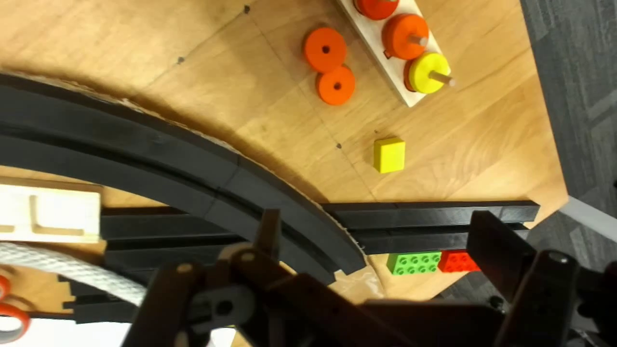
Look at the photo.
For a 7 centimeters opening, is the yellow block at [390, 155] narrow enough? yes
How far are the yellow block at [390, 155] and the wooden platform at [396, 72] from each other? about 8.5 centimeters
